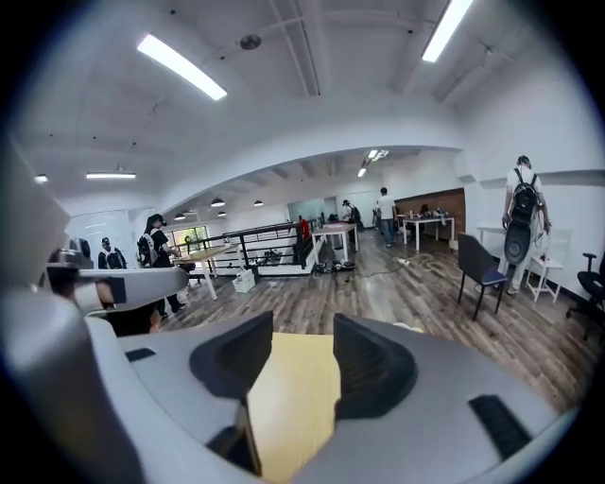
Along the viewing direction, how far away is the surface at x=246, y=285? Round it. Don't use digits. eight feet
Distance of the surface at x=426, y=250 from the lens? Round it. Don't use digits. ten feet
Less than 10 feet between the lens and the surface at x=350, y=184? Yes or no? no
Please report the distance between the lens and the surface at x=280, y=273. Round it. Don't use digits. ten feet
